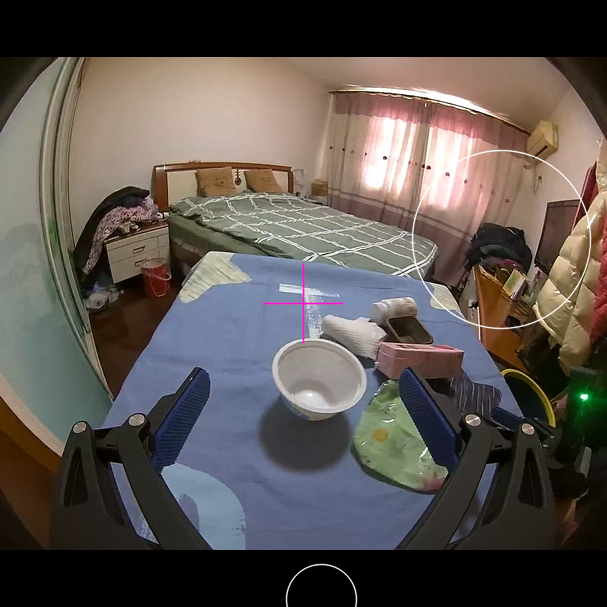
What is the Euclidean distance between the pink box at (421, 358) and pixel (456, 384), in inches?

4.2

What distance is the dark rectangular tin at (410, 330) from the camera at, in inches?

15.0

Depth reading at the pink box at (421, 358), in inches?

10.6

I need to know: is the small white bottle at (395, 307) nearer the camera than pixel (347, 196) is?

Yes.

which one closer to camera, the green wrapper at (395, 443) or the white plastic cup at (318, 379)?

green wrapper

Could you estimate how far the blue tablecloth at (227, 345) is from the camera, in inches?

12.3

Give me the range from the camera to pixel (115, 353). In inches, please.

44.4

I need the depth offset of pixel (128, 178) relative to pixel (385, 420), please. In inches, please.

49.4

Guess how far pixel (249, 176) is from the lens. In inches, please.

95.6

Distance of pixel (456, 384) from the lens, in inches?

11.5

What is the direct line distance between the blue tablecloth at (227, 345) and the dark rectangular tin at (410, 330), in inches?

12.0

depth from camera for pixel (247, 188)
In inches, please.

97.7

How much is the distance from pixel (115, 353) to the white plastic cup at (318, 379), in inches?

59.1

